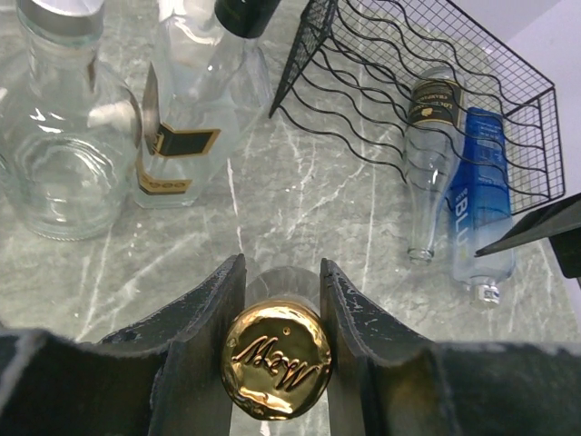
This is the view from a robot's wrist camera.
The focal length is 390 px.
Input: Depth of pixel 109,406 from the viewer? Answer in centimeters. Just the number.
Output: 4.6
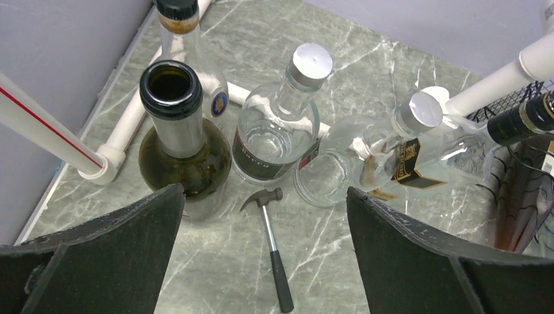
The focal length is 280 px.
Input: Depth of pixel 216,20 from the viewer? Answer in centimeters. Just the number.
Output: 50.1
